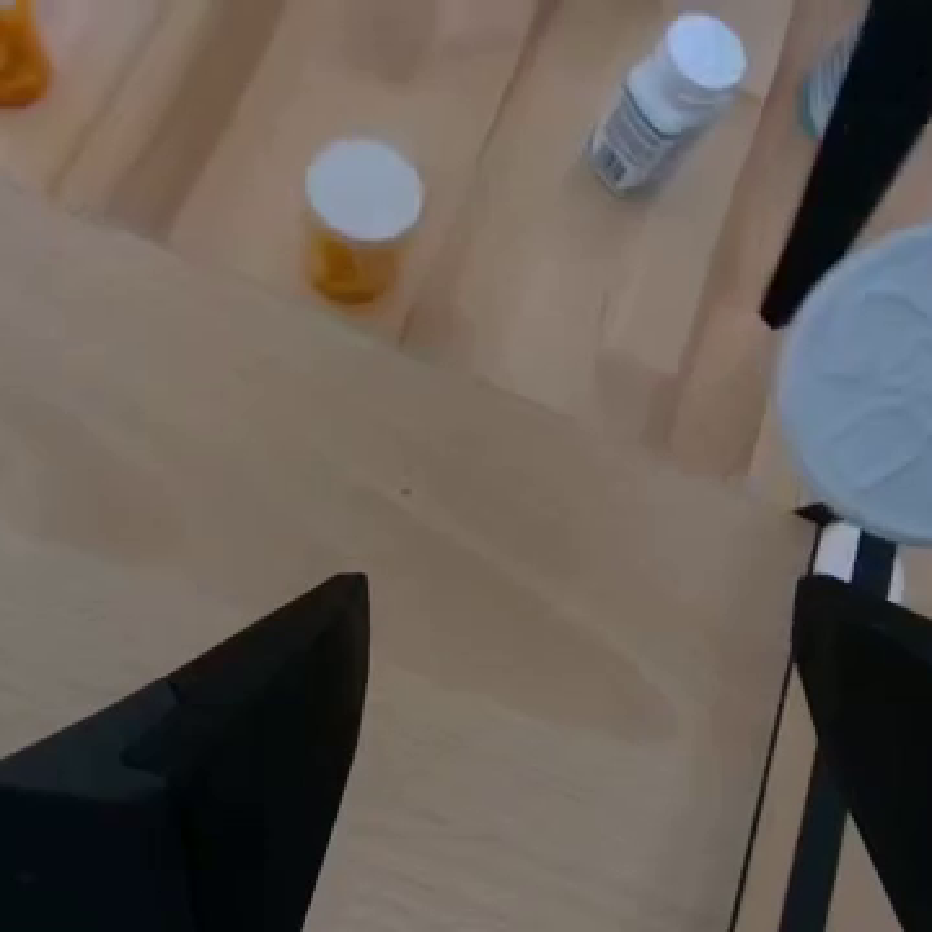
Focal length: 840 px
Were this image turned on its side clockwise, would the orange bottle at column 14, row 86 be shown above or below the white bottle at column 682, row 81?

above

To extend this photo's scene beyond the orange bottle at column 14, row 86, continuing away from the gripper, should I add canvas on the right or left edge?

left

